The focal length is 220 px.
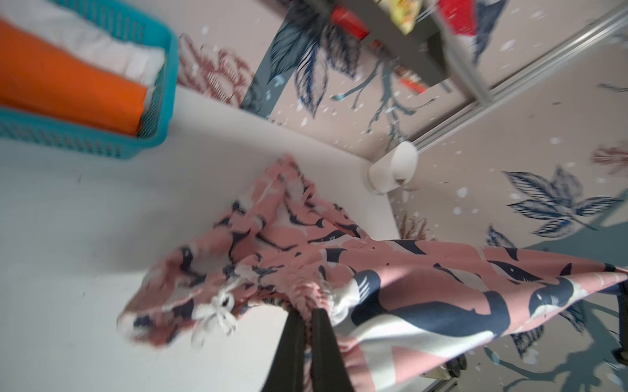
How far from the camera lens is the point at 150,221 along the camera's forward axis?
36.8cm

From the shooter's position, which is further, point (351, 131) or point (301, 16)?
point (351, 131)

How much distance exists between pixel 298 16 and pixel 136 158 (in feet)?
1.335

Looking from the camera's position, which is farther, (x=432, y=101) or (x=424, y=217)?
(x=424, y=217)

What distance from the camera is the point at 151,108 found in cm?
36.7

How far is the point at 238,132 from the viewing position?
55.5cm

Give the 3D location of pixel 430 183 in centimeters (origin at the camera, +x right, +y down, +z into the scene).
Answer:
(43.1, -4.4, 82.6)

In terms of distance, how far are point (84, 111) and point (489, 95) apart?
916 mm

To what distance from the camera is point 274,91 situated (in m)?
0.590

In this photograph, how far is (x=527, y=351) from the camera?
59.1 cm

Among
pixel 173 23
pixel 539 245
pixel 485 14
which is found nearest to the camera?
pixel 173 23

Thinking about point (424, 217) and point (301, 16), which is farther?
point (424, 217)

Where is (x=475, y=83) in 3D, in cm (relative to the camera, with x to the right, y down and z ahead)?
(44.0, -28.9, 60.5)

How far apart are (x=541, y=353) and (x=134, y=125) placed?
99.4 centimetres

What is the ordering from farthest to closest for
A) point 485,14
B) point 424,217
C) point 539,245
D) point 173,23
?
point 424,217 > point 539,245 > point 485,14 > point 173,23

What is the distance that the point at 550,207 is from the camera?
58.1 centimetres

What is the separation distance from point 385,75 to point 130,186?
63.7cm

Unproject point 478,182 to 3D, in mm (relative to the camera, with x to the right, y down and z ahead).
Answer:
(522, -41, 711)

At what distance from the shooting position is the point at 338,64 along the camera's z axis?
0.565 metres

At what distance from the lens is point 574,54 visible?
1.851 ft

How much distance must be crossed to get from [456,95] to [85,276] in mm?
961

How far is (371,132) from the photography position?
81.4 cm

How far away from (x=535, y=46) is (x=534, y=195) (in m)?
0.364
